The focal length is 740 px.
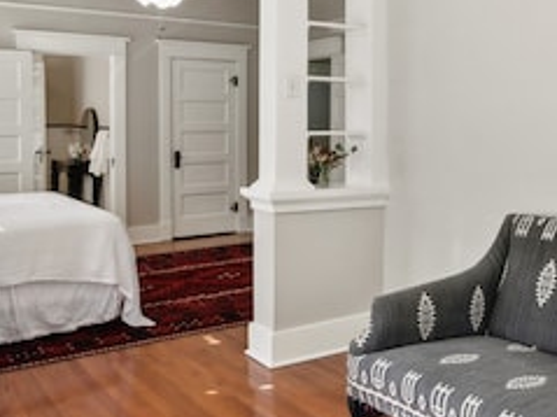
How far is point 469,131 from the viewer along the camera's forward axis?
3619mm

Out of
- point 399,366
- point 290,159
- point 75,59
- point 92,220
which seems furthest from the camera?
point 75,59

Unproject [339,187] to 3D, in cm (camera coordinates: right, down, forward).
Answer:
(36, -13, 427)

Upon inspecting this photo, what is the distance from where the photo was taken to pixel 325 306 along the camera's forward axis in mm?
4146

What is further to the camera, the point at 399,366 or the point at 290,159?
the point at 290,159

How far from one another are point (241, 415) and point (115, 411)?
0.56 meters

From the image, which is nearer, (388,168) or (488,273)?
(488,273)

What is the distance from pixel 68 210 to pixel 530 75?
326cm

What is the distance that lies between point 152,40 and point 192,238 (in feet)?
6.88

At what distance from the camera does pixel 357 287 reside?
4249mm

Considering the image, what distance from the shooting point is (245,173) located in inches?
329

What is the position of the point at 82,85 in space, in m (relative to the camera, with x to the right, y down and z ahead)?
(-2.33, -1.54, 9.40)

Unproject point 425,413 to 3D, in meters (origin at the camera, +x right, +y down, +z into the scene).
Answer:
(0.50, 0.67, 2.49)

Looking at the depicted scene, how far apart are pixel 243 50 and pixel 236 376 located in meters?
4.91

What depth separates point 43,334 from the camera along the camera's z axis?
4.68 meters

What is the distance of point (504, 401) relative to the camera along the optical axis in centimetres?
226

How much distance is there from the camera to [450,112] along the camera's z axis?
3.73 meters

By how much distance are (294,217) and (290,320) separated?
536mm

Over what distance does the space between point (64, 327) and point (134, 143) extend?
3264mm

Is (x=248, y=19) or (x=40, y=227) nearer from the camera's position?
(x=40, y=227)

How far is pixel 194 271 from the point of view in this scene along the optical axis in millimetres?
6348

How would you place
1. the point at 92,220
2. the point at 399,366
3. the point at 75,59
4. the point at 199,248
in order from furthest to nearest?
1. the point at 75,59
2. the point at 199,248
3. the point at 92,220
4. the point at 399,366

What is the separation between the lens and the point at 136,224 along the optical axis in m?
7.84
